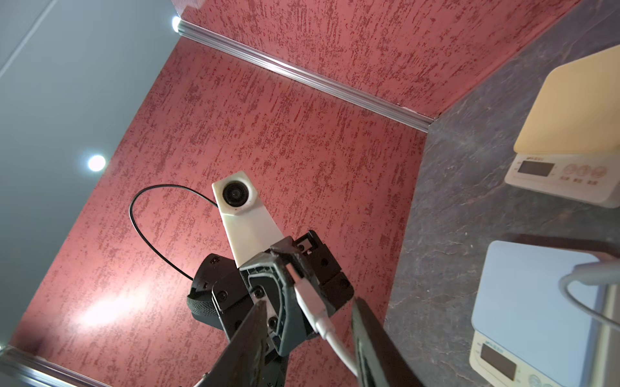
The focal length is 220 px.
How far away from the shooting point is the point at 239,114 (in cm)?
73.0

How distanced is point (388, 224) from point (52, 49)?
6.322 feet

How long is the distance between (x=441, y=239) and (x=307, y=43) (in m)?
0.621

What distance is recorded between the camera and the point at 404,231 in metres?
0.714

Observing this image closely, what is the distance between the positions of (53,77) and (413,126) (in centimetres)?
191.8

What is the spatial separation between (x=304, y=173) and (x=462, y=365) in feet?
1.788

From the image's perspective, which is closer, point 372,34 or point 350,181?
point 372,34

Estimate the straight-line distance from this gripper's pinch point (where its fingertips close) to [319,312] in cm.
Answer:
0.7

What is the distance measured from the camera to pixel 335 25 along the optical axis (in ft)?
1.879

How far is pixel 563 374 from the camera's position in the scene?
0.210 metres

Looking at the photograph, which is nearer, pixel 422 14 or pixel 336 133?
pixel 422 14

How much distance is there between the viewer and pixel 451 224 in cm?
47.6

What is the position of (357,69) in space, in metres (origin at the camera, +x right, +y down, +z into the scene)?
(0.163, -0.350, 0.682)

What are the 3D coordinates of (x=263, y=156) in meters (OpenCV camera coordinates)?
(-0.141, -0.100, 0.712)

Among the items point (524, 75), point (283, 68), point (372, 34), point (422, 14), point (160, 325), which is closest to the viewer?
point (524, 75)

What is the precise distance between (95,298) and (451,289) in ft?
2.910

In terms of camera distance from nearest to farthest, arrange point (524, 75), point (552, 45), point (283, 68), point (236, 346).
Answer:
1. point (236, 346)
2. point (552, 45)
3. point (524, 75)
4. point (283, 68)

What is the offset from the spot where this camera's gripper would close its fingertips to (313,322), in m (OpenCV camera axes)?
(0.003, 0.006, 0.003)

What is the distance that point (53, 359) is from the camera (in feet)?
1.867

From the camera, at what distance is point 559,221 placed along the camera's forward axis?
0.932ft

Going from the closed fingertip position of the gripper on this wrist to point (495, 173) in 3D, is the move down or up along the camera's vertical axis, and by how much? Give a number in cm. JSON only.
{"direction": "up", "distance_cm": 7.8}

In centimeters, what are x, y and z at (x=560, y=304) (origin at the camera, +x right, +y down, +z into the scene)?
(26.8, 11.3, 22.8)

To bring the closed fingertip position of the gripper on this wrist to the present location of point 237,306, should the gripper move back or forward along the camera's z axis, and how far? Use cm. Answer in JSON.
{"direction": "forward", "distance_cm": 7.0}

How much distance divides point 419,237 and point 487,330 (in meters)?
0.296

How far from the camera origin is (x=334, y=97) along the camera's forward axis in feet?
2.549

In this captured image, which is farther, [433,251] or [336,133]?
[336,133]

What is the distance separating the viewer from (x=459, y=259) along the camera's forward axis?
0.424 metres
